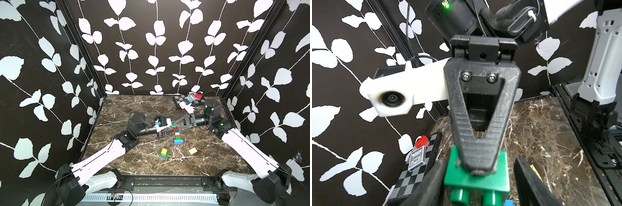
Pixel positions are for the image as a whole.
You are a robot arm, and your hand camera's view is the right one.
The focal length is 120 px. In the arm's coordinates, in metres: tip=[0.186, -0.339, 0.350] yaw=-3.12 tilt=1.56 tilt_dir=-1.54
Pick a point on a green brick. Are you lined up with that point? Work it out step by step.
Green brick: pixel (477, 183)
Spot straight below the gripper: (479, 161)
Offset right in the image ≈ 0.008 m
Offset up in the image ≈ -0.026 m
Image right, in the arm's axes = (cos(yaw), sin(yaw)) = (cos(-3.12), sin(-3.12)) = (-1.000, -0.022)
Image up, in the arm's axes = (-sin(yaw), cos(yaw)) = (0.022, -1.000)
Move = offset right × image right + offset up × image up = 0.008 × (-1.000, -0.022) + (-0.026) × (0.022, -1.000) = (-0.009, 0.026) m
Goal = tip + move = (0.186, -0.339) + (-0.009, 0.026) = (0.177, -0.313) m
Length of the move = √((-0.009)² + 0.026²) = 0.028 m
Lined up (within 0.02 m)? 0.028 ≥ 0.02, so no
